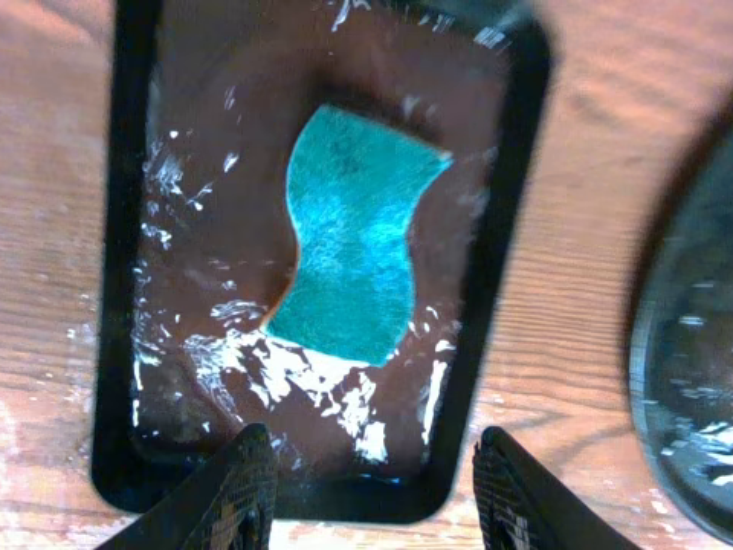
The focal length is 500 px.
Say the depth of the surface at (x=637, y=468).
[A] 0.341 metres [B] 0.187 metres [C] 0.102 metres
[A]
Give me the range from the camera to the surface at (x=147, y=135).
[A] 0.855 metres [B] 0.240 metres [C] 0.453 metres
[B]
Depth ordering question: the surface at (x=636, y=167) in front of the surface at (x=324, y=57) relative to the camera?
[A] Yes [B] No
[B]
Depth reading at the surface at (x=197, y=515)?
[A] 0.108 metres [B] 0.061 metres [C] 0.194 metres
[B]
